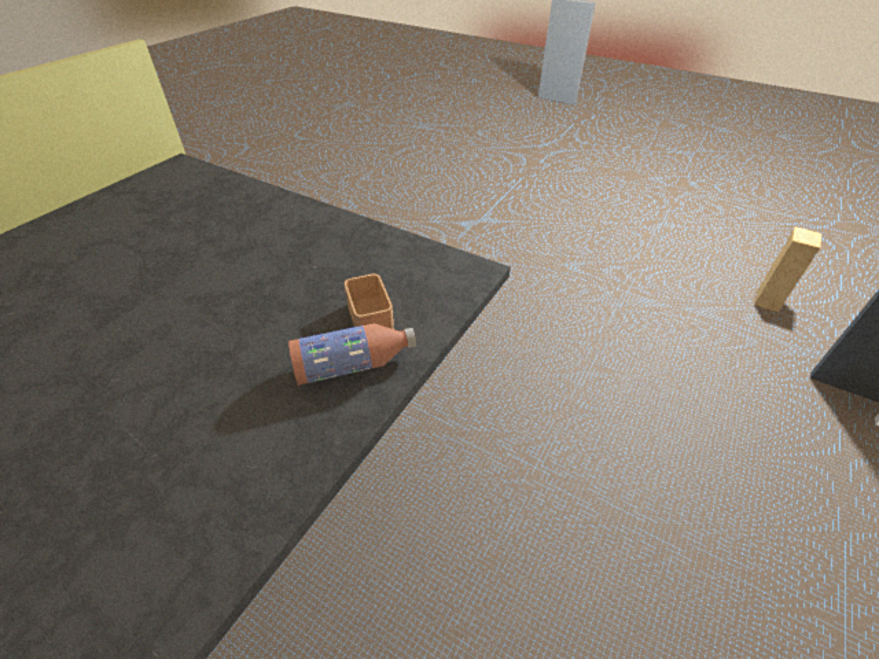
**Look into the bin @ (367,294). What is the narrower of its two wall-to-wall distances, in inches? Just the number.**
2.3

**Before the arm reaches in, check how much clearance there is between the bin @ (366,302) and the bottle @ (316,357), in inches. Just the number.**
0.7

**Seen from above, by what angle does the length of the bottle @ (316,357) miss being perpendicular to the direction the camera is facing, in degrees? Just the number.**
18

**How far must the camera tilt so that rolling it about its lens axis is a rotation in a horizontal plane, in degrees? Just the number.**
46

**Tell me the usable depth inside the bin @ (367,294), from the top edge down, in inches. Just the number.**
2.0

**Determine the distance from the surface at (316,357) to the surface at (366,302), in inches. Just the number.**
7.9

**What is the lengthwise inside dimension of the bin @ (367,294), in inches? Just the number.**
3.8

